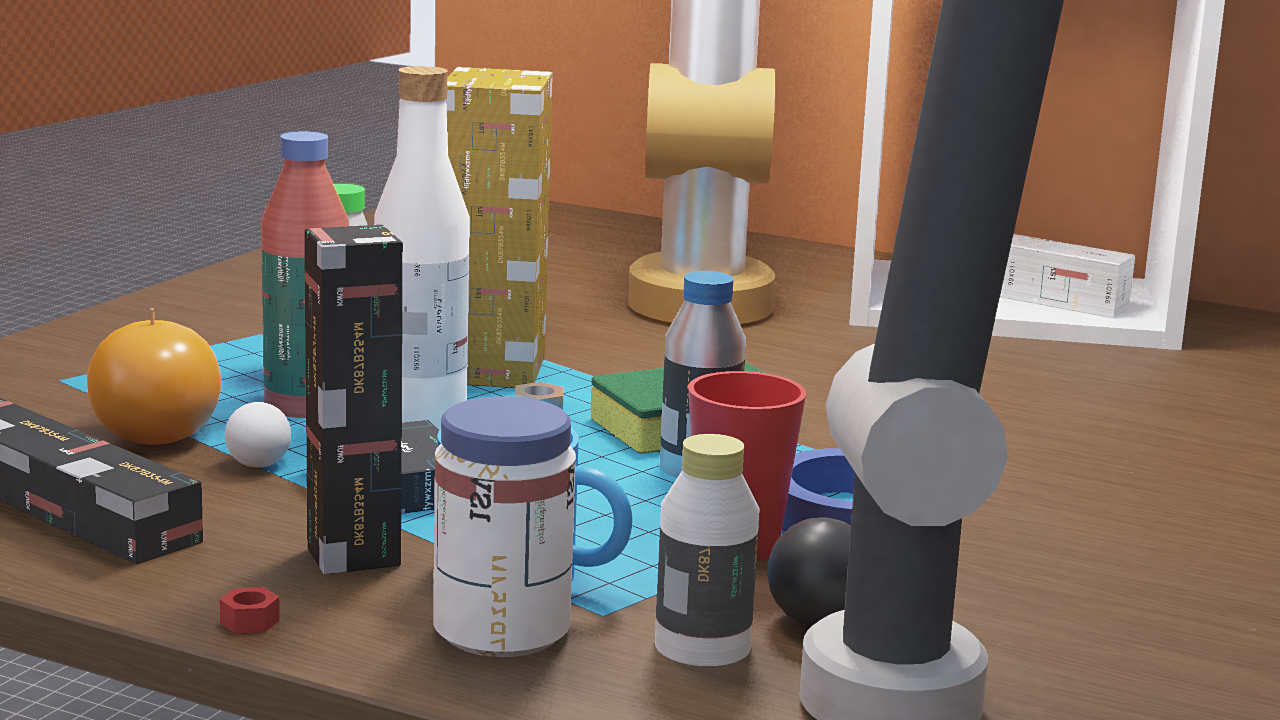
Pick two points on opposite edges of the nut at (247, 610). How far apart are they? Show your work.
Physical size ≈ 2.9 cm
Edge pixels: (220, 611), (278, 609)
Apparent size = √((278 - 220)² + (611 - 609)²) = 58 px
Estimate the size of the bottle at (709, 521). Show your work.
Physical size ≈ 11.5 cm
Edge pixels: (701, 665), (714, 434)
Apparent size = √((714 - 701)² + (665 - 434)²) = 231 px
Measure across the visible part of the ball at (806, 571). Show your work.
Physical size ≈ 5.4 cm
Edge pixels: (803, 624), (811, 518)
Apparent size = √((811 - 803)² + (624 - 518)²) = 106 px
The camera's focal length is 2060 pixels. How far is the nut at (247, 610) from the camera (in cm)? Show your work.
Depth = focal length × physical size / apparent size = 2060 × 2.9 / 58 = 103.0 cm
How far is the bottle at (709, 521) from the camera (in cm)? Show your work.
Depth = focal length × physical size / apparent size = 2060 × 11.5 / 231 = 102.6 cm
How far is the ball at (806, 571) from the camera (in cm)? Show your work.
Depth = focal length × physical size / apparent size = 2060 × 5.4 / 106 = 104.9 cm
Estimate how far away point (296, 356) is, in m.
1.329
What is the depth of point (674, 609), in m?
1.014
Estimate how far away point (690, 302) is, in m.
1.243
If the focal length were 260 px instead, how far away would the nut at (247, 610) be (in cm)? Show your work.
Depth = focal length × physical size / apparent size = 260 × 2.9 / 58 = 13.0 cm
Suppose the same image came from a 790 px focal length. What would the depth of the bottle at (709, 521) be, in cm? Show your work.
Depth = focal length × physical size / apparent size = 790 × 11.5 / 231 = 39.3 cm
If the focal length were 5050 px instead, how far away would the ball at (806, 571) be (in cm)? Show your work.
Depth = focal length × physical size / apparent size = 5050 × 5.4 / 106 = 257.3 cm
